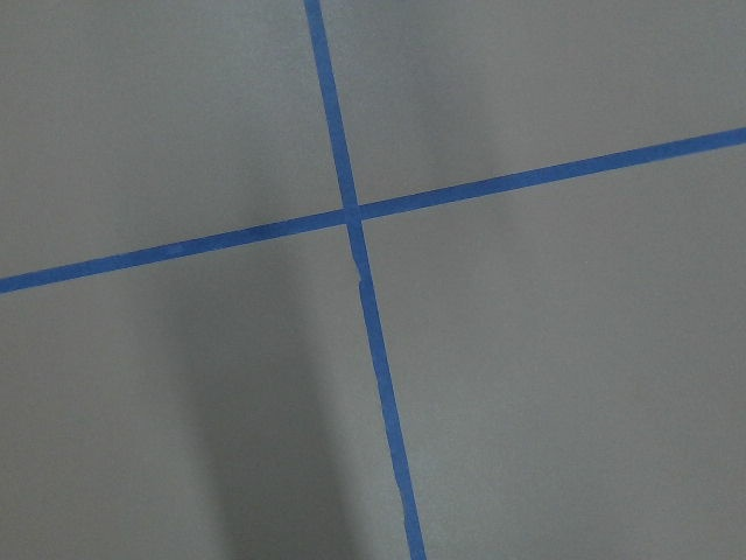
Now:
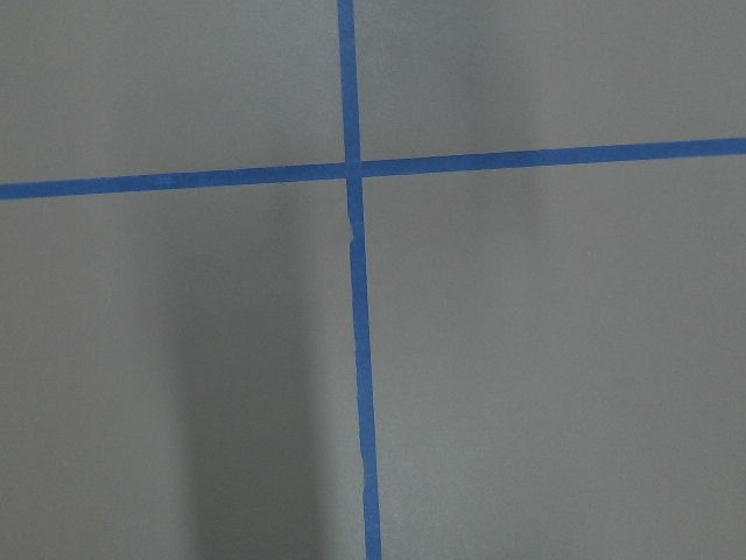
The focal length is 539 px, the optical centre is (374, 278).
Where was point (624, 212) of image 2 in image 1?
[611, 219]
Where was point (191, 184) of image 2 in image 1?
[201, 249]
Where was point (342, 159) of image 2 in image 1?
[340, 206]
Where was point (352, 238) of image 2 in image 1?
[360, 279]
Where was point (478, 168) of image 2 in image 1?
[469, 197]
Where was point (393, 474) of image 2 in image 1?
[430, 498]
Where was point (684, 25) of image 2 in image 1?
[641, 38]
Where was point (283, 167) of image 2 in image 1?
[286, 221]
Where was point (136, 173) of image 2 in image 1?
[147, 245]
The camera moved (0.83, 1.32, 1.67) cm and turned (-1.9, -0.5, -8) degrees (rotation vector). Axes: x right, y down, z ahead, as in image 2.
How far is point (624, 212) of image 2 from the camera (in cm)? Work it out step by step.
Match in image 1: (611, 219)
Lens distortion: small
With the camera's turn undone = (611, 219) rotated by (1.9, 0.5, 8) degrees = (625, 235)
Parallax in y = 235 − 212 = 23 px
Pixels from centre = 235 − 278 = -43 px
Depth = (focal length × move down − pixels from centre × move ahead) / parallax = (539 × 1.32 − (-43) × 1.67) / 23 = (711.48 − (-71.81)) / 23 = 783.29 / 23 = 34.1 cm
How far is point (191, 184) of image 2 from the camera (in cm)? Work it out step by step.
Match in image 1: (201, 249)
Lens distortion: small
With the camera's turn undone = (201, 249) rotated by (1.9, 0.5, 8) degrees = (213, 208)
Parallax in y = 208 − 184 = 24 px
Pixels from centre = 208 − 278 = -70 px
Depth = (focal length × move down − pixels from centre × move ahead) / parallax = (539 × 1.32 − (-70) × 1.67) / 24 = (711.48 − (-116.9)) / 24 = 828.38 / 24 = 34.5 cm
